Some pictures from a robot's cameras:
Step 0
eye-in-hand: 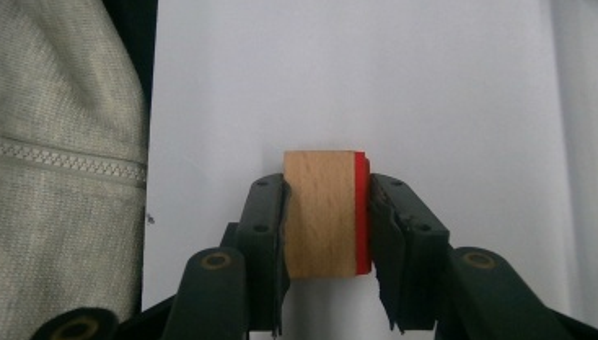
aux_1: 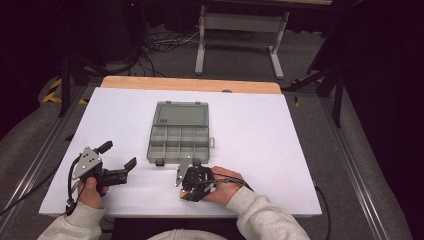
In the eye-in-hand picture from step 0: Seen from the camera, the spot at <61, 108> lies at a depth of 5.9 inches.
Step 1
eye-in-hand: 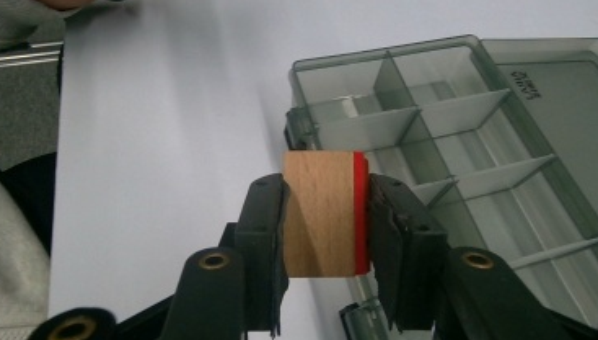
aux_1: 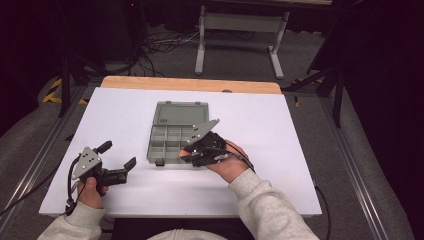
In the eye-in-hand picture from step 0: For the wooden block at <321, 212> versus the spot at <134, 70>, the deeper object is the spot at <134, 70>.
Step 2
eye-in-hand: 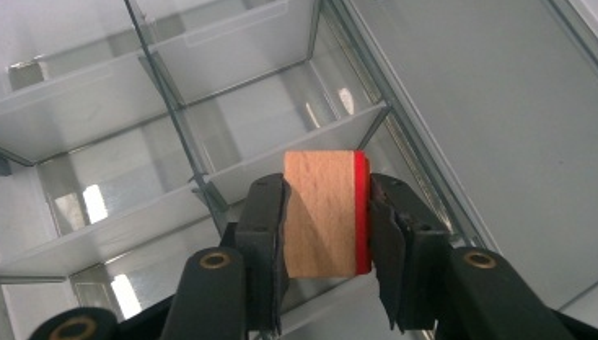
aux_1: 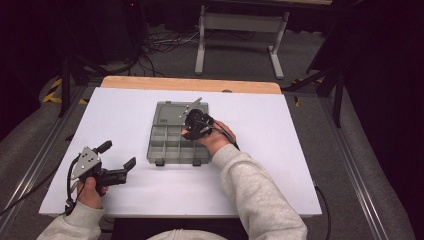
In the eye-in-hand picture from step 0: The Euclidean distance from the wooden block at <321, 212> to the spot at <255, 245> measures 0.9 inches.
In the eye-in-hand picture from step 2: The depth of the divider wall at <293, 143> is 3.9 inches.
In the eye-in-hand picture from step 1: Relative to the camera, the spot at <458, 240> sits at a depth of 7.5 inches.
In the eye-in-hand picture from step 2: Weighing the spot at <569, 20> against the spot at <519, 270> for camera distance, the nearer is the spot at <519, 270>.
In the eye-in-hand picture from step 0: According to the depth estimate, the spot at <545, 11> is 4.9 inches from the camera.
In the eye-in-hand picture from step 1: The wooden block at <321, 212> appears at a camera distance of 3.4 inches.
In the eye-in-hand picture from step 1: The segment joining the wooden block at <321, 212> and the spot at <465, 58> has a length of 8.6 inches.
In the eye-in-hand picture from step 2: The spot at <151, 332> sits 2.4 inches from the camera.
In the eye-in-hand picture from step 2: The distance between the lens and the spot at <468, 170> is 5.8 inches.
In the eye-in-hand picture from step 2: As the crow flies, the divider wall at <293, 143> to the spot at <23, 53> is 5.5 inches.
